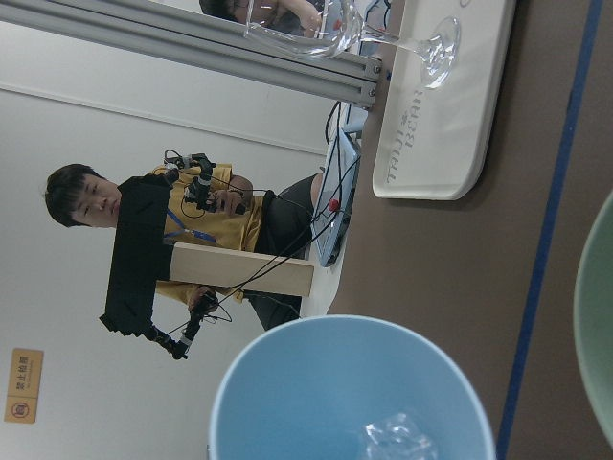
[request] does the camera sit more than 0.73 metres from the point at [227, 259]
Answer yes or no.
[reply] yes
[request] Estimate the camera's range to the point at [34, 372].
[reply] 2.36 metres
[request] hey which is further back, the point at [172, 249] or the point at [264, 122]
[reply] the point at [264, 122]
